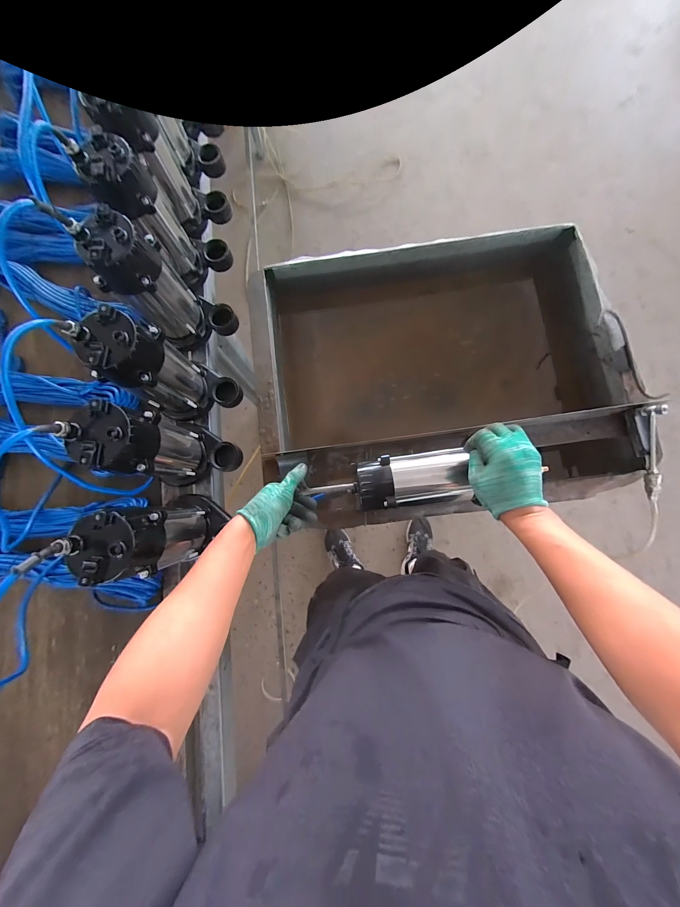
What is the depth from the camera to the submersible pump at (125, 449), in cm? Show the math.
Edge pixels: (41, 426), (236, 470)
True span parallel to the image plane ≈ 32.2 cm
Span in the image = √((236 - 41)² + (470 - 426)²) = 200 px
Focal length ≈ 300 px
Distance from the camera = focal length × true span / span in the image = 300 × 32.2 / 200 = 48.3 cm
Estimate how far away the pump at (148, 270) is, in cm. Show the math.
Edge pixels: (70, 219), (206, 340)
True span parallel to the image plane ≈ 32.0 cm
Span in the image = √((206 - 70)² + (340 - 219)²) = 182 px
Distance from the camera = focal length × true span / span in the image = 300 × 32.0 / 182 = 52.7 cm
